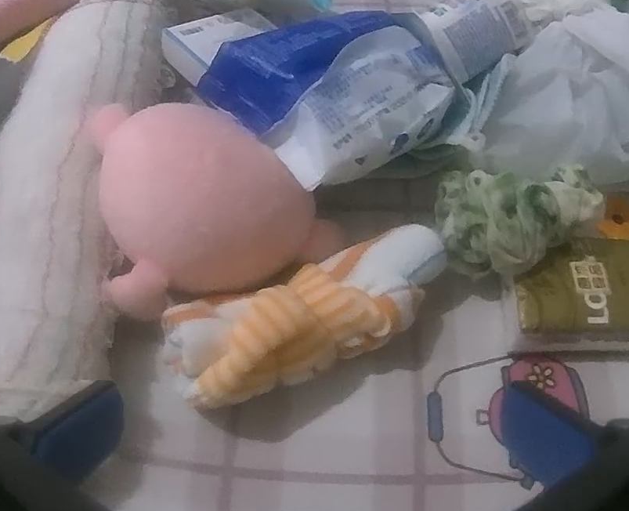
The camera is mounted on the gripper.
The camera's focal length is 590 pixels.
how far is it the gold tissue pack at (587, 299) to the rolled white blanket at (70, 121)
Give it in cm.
26.7 centimetres
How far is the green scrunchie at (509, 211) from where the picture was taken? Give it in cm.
24.1 centimetres
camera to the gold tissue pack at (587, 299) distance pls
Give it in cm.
23.9 centimetres
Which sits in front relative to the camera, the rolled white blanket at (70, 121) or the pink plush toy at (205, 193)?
the pink plush toy
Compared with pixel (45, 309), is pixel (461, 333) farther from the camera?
yep
